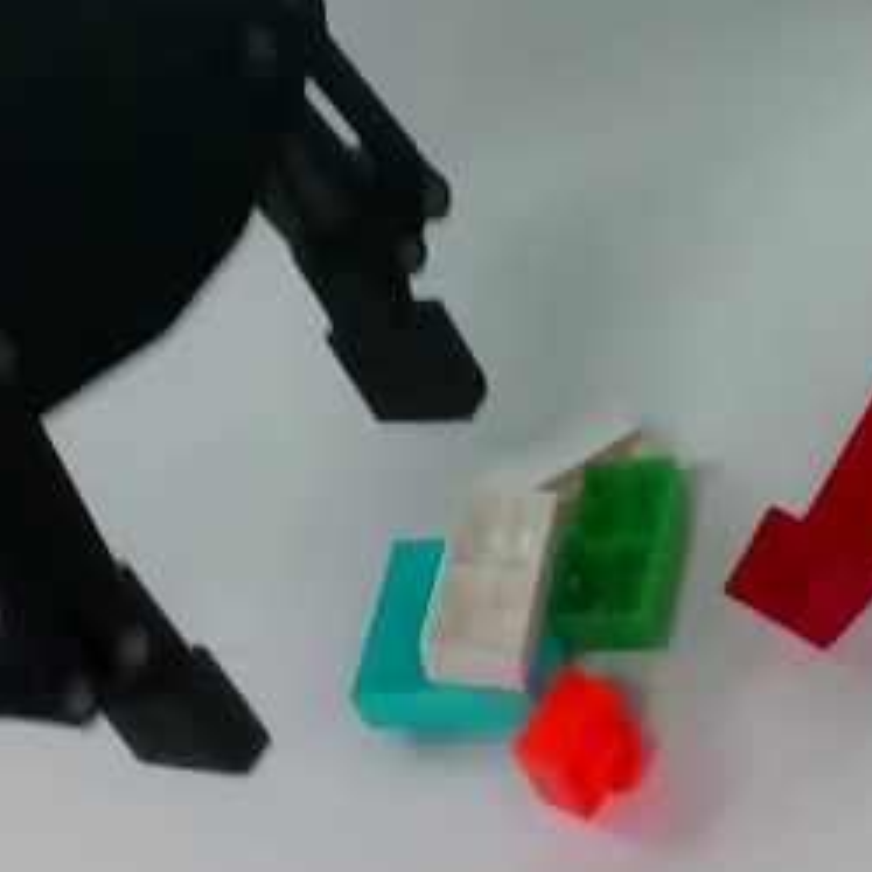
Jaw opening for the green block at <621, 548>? 0.019 meters
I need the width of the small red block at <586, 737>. 0.019 meters
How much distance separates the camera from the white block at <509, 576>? 0.332 meters
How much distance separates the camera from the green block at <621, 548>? 0.341 meters
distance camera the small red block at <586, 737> 0.313 meters
